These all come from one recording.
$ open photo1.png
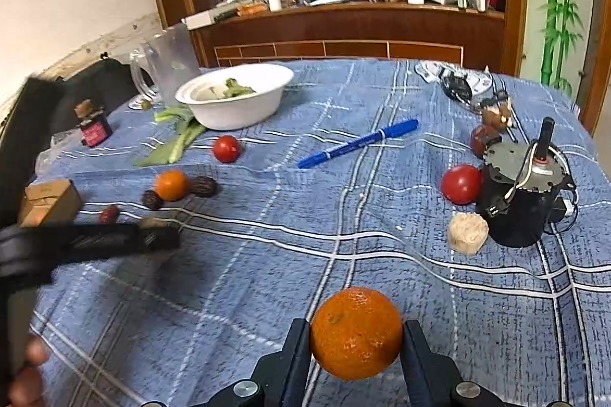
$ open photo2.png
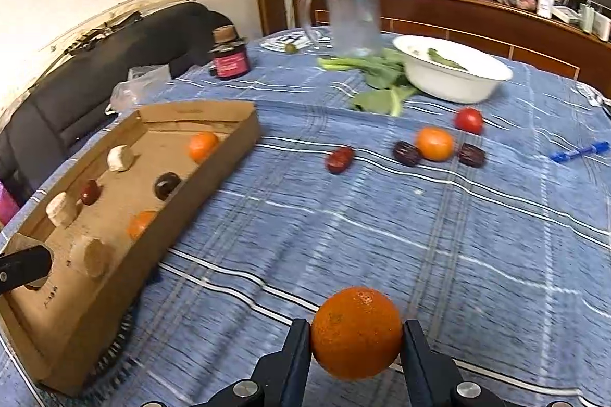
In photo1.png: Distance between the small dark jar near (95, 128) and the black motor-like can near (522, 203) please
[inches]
approx 25.9 inches
